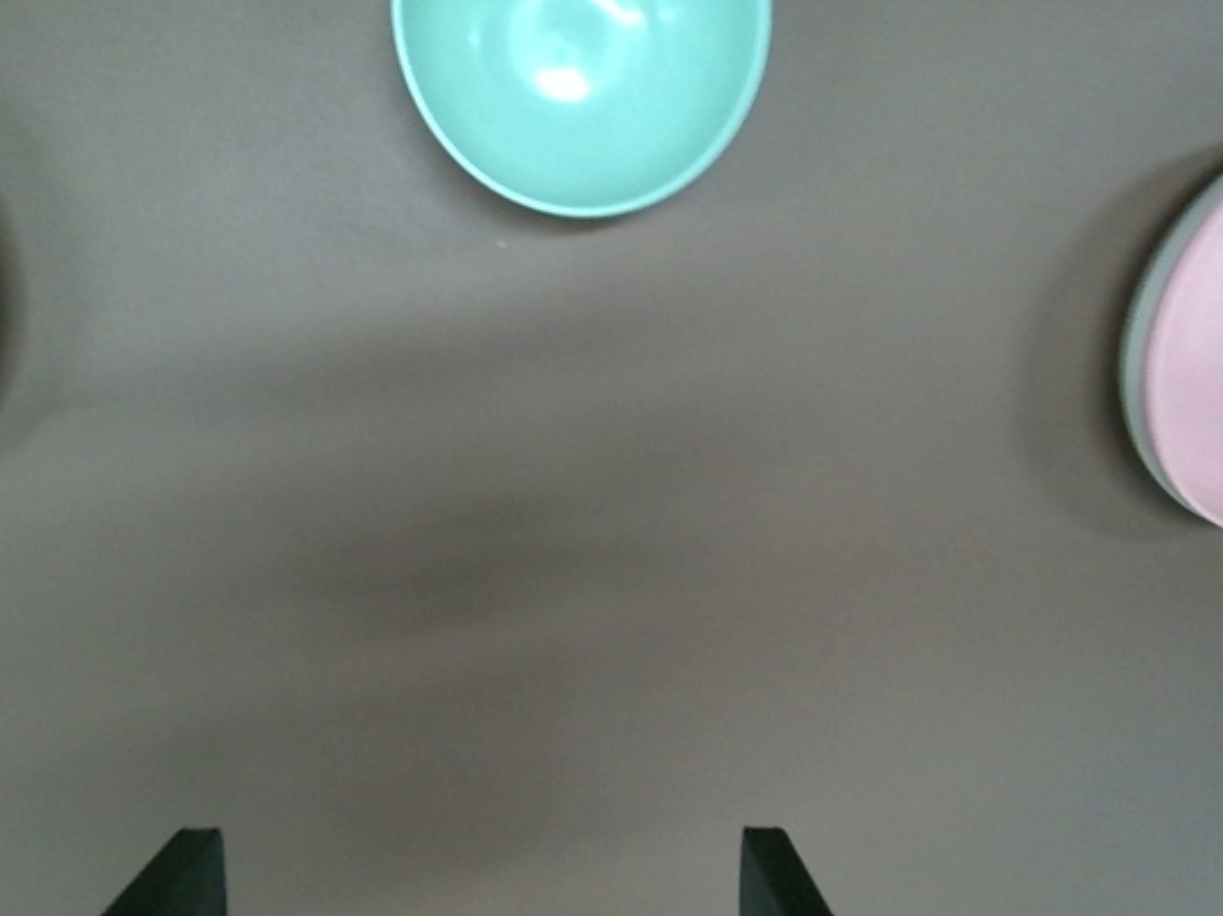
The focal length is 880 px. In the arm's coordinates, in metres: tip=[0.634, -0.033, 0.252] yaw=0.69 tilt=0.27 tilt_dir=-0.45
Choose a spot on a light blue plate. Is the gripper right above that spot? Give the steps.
Light blue plate: pixel (585, 89)
Where the gripper would land: (450, 472)
Error right in the picture: about 0.063 m
Error up in the picture: about 0.159 m
Picture right, in the arm's axes = (cos(yaw), sin(yaw)) = (cos(0.69), sin(0.69)) = (0.771, 0.637)
Picture up, in the arm's axes = (-sin(yaw), cos(yaw)) = (-0.637, 0.771)
Move = error right * picture right + error up * picture up = 0.063 * (0.771, 0.637) + 0.159 * (-0.637, 0.771) = (-0.053, 0.163) m
Goal = tip + move = (0.634, -0.033) + (-0.053, 0.163) = (0.581, 0.130) m
Length of the move = sqrt((-0.053)^2 + 0.163^2) = 0.171 m
Lined up (within 0.02 m)? 0.171 >= 0.02, so no
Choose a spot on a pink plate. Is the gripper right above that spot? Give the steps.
Pink plate: pixel (1188, 377)
Where the gripper would land: (450, 472)
Error right in the picture: about 0.359 m
Error up in the picture: about 0.031 m
Picture right, in the arm's axes = (cos(yaw), sin(yaw)) = (cos(0.69), sin(0.69)) = (0.771, 0.637)
Picture up, in the arm's axes = (-sin(yaw), cos(yaw)) = (-0.637, 0.771)
Move = error right * picture right + error up * picture up = 0.359 * (0.771, 0.637) + 0.031 * (-0.637, 0.771) = (0.257, 0.253) m
Goal = tip + move = (0.634, -0.033) + (0.257, 0.253) = (0.891, 0.220) m
Length of the move = sqrt(0.257^2 + 0.253^2) = 0.361 m
Lined up (within 0.02 m)? 0.361 >= 0.02, so no
